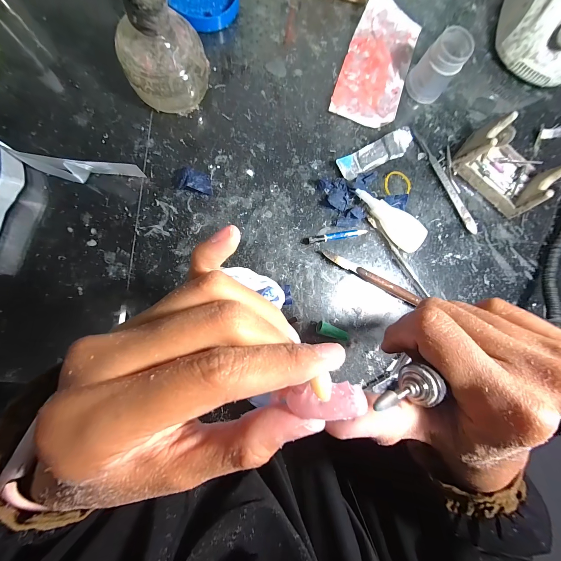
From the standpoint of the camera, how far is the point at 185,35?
21.5 cm

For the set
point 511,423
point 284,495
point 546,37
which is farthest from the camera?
point 546,37

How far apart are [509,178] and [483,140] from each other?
0.07 meters

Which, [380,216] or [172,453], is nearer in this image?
[172,453]

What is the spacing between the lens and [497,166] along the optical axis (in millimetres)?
281

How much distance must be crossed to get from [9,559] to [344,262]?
0.34 m

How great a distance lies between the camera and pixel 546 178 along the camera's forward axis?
0.27 metres

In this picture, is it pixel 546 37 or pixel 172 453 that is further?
pixel 546 37

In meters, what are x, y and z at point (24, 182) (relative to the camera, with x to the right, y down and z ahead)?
(-0.243, -0.093, 0.232)

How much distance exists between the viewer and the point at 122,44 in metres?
0.21

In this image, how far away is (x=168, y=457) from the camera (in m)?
0.09

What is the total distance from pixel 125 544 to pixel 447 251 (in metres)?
0.39

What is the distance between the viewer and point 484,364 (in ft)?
0.30

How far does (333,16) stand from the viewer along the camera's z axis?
0.936 ft

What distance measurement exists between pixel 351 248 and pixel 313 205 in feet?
0.20

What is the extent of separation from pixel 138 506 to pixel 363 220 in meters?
0.33

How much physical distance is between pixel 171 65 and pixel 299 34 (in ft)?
0.54

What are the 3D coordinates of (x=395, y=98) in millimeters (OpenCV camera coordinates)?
(133, -211, 284)

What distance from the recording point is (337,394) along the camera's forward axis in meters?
0.08

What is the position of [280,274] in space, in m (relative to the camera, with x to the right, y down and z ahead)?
(0.000, -0.007, 0.257)

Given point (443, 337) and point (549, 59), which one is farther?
point (549, 59)

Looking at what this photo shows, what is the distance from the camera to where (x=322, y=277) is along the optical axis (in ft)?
0.87

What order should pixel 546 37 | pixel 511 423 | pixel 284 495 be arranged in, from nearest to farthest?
pixel 511 423 → pixel 284 495 → pixel 546 37
